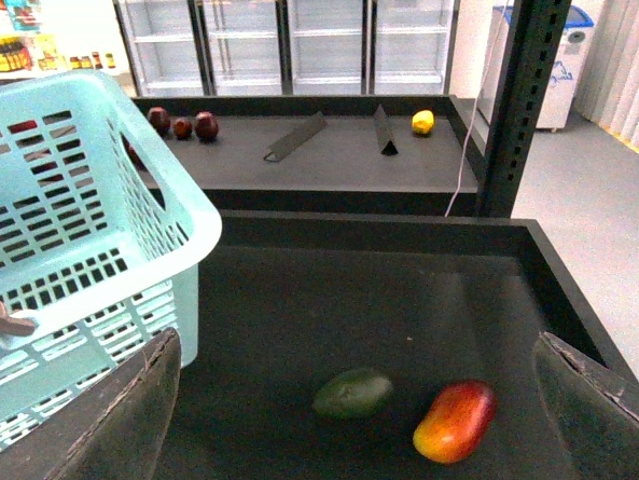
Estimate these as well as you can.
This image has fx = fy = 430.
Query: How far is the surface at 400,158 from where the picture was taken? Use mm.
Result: around 1186 mm
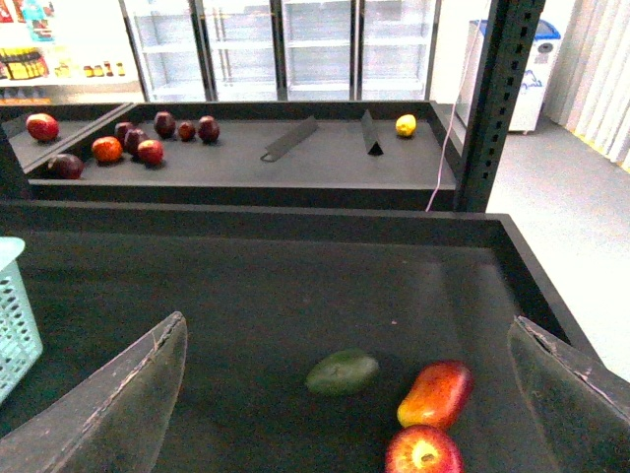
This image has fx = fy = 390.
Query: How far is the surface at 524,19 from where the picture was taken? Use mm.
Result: around 593 mm
